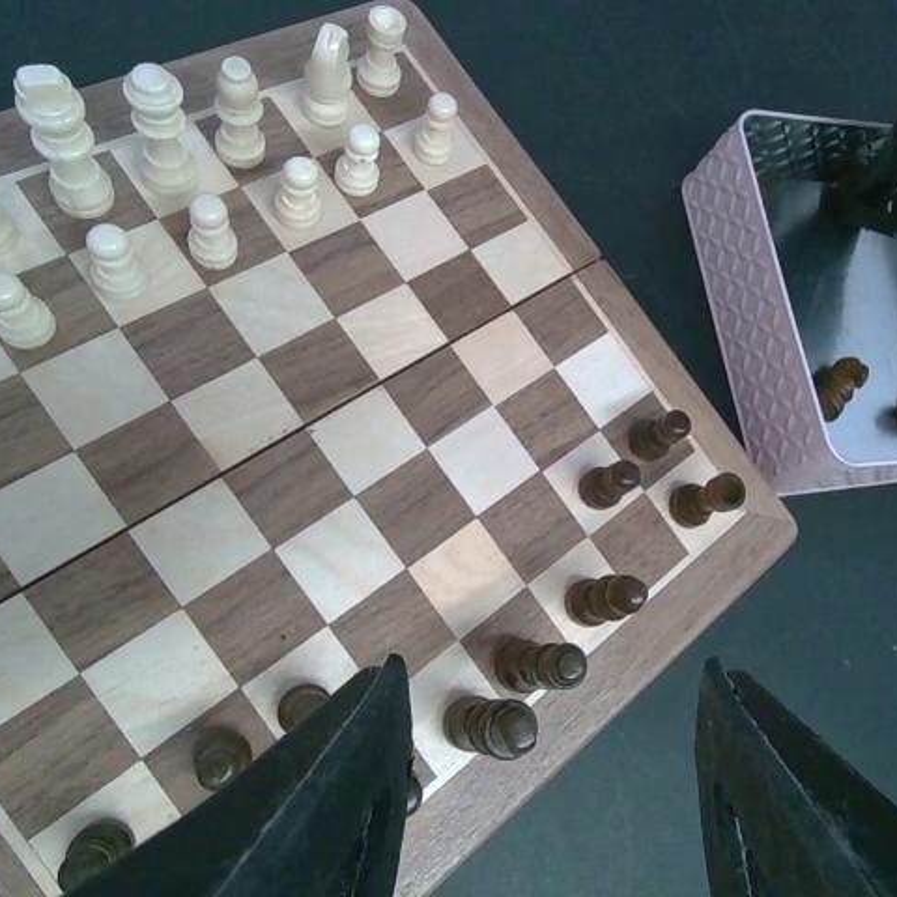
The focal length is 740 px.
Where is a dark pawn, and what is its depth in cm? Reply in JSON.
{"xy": [498, 729], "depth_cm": 19.4}
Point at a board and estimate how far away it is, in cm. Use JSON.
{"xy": [413, 524], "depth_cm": 24.9}
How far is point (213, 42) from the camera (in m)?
0.30
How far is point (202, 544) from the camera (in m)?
0.22
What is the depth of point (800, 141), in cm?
35.4
